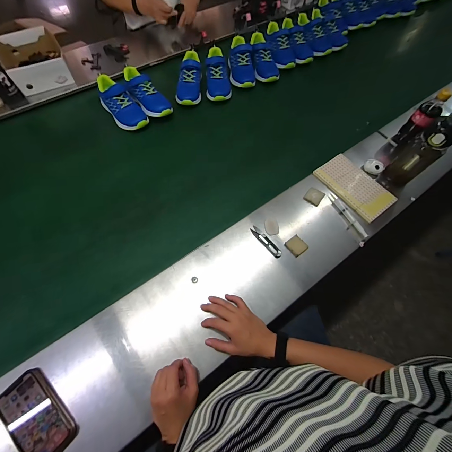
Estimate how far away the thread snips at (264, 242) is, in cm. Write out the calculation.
Opposite edges: (251, 227), (280, 256)
Real size ~ 10.6 cm
Size in pixels = sqrt((280 - 251)**2 + (256 - 227)**2) = 41 px
Focal length ~ 230 px
Depth = focal length * real size / size in pixels = 230 * 10.6 / 41 = 59.5 cm
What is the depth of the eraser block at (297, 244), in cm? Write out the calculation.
Opposite edges: (289, 238), (303, 253)
Real size ~ 5.0 cm
Size in pixels = sqrt((303 - 289)**2 + (253 - 238)**2) = 21 px
Depth = focal length * real size / size in pixels = 230 * 5.0 / 21 = 54.8 cm
